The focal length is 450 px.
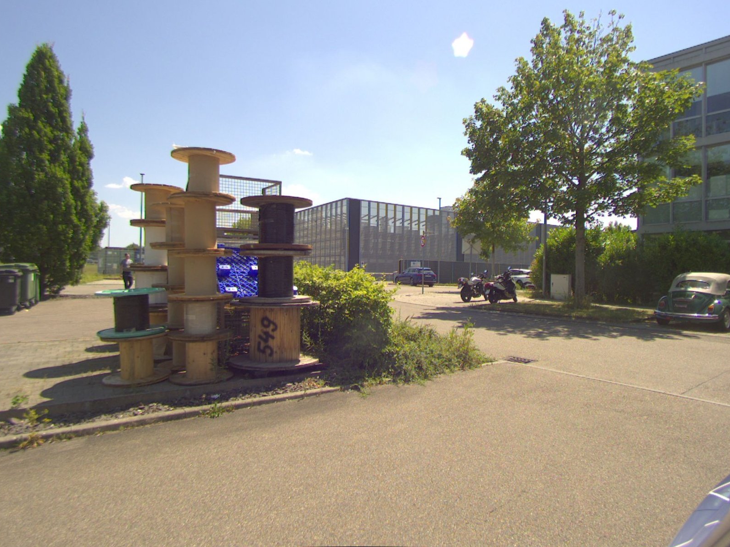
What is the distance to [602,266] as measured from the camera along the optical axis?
63.0ft

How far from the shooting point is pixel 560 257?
20565mm

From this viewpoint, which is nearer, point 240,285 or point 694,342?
point 240,285

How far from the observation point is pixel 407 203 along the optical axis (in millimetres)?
55218

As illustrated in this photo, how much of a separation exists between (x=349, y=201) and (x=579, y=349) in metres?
43.5

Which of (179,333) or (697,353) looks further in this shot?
(697,353)

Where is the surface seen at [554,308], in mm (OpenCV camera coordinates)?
(6098, 1083, 14657)

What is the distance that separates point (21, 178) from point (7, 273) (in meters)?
5.93

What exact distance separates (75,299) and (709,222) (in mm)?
25928

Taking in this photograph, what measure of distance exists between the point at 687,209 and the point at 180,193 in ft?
74.2

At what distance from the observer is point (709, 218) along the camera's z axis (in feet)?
64.6

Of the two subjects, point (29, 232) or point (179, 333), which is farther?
point (29, 232)

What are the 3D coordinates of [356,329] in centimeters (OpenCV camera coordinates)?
(-12, 74, 617)

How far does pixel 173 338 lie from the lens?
5561mm

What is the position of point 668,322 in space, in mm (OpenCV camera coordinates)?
(8424, 1321, 12666)

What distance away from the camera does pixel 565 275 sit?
19920 mm

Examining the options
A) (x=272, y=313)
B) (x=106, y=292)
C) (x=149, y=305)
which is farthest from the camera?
(x=149, y=305)

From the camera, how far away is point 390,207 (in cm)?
5368

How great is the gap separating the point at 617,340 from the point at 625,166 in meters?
7.60

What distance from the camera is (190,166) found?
569cm

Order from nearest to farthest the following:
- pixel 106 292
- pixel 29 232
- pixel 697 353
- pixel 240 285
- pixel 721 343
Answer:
pixel 106 292, pixel 240 285, pixel 697 353, pixel 721 343, pixel 29 232

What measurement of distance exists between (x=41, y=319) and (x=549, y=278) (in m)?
19.3

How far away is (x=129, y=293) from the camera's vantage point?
17.7 ft
